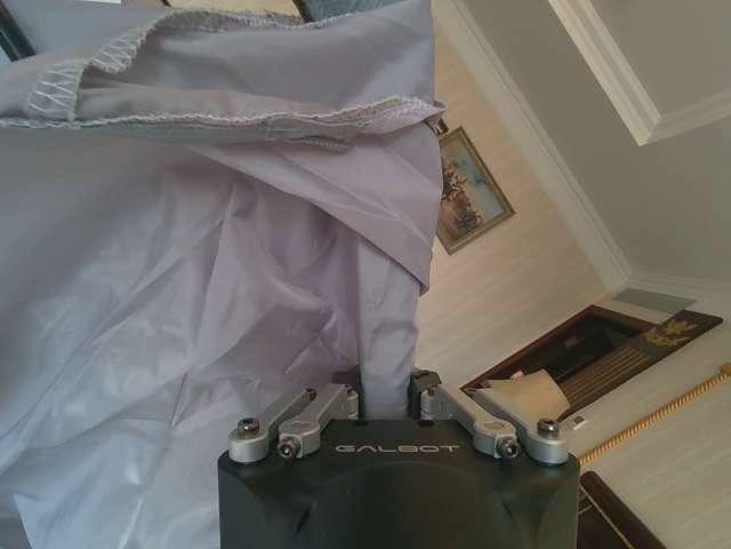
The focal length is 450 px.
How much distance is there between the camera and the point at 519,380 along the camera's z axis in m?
2.40

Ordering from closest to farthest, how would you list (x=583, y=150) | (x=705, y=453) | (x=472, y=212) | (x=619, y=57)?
(x=705, y=453), (x=619, y=57), (x=583, y=150), (x=472, y=212)

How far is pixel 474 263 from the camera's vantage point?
3.62m

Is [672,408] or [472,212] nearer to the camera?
[672,408]

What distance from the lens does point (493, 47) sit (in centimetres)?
338.2

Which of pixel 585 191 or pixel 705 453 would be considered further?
pixel 585 191

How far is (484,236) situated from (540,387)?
1.59m

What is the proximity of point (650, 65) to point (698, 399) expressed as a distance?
5.497ft

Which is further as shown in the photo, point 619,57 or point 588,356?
point 588,356

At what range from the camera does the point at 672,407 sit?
2.04 meters

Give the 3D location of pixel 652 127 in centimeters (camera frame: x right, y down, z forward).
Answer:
(164.5, -84.3, 248.5)

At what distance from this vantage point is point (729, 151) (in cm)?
201.2

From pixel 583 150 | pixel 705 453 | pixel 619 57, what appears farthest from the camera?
pixel 583 150

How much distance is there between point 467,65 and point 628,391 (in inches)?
102.47

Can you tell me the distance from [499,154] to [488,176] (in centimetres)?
19.4

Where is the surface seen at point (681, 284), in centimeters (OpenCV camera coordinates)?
(214.7, 4.3, 295.6)

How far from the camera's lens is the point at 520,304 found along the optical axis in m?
3.63

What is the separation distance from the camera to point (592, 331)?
136.45 inches

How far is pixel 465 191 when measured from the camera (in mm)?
3561

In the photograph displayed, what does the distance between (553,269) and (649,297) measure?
27.84 inches

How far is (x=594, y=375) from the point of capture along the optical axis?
8.668ft

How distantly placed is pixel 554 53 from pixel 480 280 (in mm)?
1684

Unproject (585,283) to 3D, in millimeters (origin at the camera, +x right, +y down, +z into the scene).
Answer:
(1825, 43, 3600)
